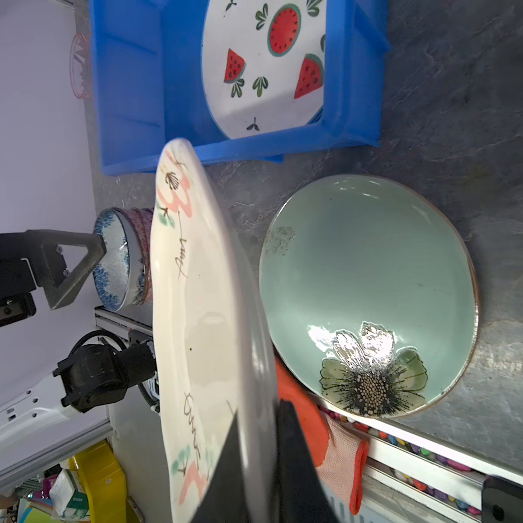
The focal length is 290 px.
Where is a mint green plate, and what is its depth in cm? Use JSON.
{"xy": [369, 289], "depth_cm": 26.2}
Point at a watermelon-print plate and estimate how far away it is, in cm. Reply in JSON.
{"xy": [262, 39], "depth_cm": 29.4}
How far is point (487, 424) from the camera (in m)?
0.21
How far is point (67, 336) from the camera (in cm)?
74.0
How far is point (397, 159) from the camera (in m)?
0.24
